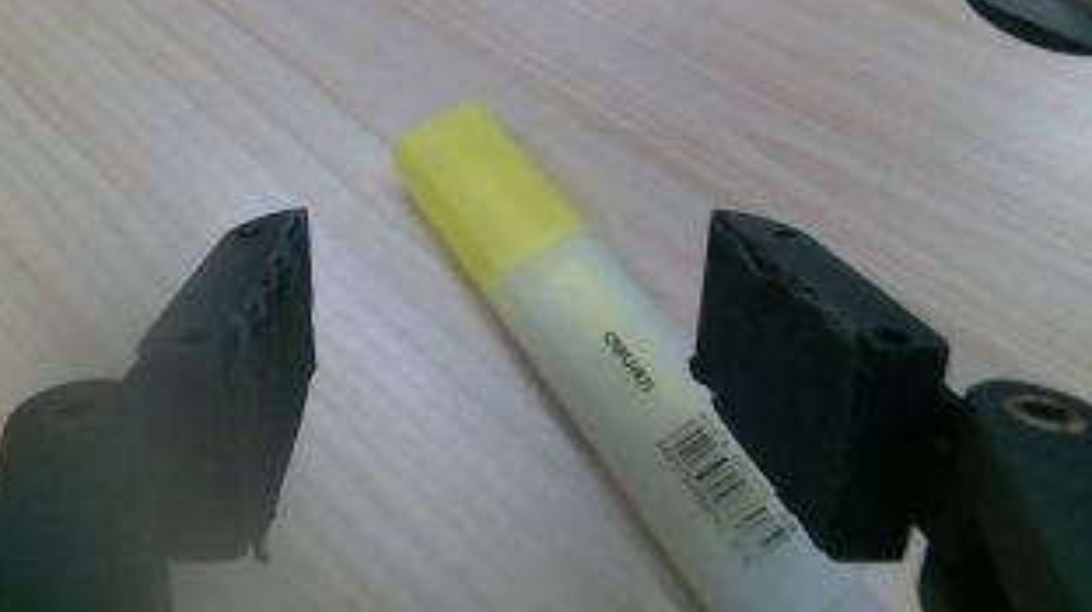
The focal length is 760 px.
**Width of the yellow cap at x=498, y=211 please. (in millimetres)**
23 millimetres

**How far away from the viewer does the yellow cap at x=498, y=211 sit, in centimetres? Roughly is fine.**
15 centimetres

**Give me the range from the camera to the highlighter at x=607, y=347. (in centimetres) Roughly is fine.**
14 centimetres

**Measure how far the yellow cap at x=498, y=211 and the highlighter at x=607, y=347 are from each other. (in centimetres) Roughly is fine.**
3 centimetres

